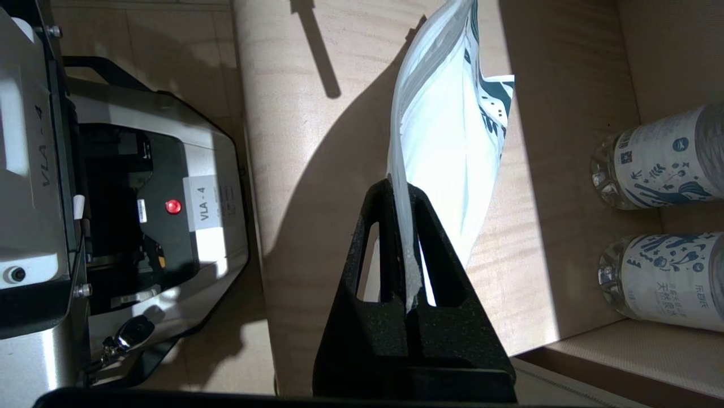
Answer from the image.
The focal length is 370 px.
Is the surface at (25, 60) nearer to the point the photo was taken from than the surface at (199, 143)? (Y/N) Y
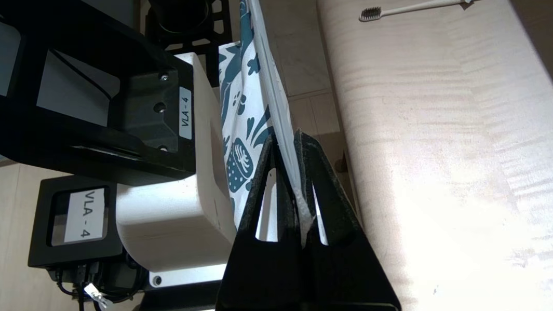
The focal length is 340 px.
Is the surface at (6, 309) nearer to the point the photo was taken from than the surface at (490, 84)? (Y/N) N
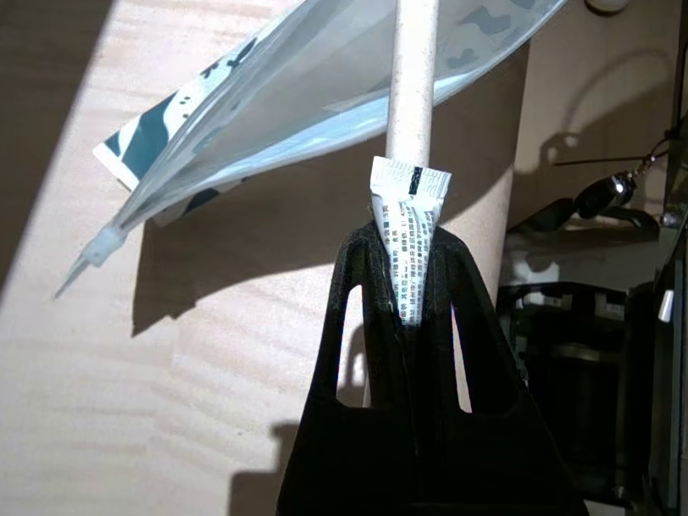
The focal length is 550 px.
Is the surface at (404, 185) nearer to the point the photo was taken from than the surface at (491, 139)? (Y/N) Y
